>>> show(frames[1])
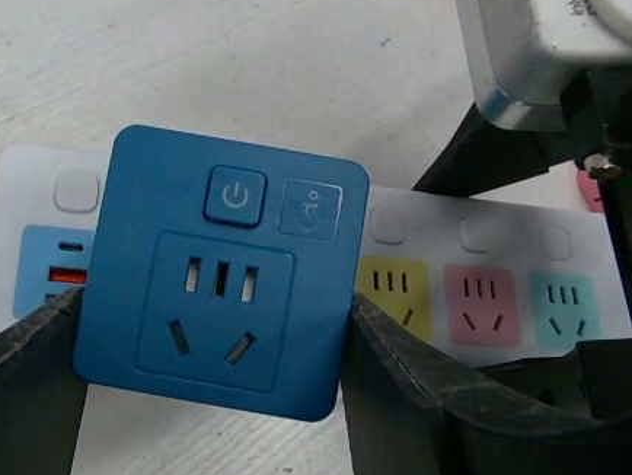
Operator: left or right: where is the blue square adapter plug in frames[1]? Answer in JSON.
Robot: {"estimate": "left"}
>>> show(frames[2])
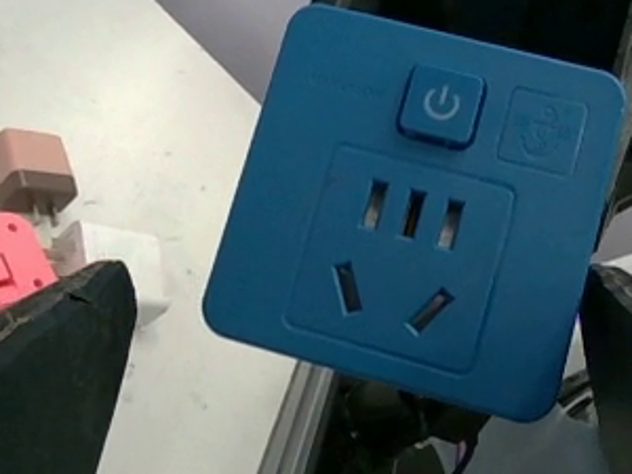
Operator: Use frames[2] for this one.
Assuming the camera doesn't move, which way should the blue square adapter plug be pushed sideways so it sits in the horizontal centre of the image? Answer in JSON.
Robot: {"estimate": "left"}
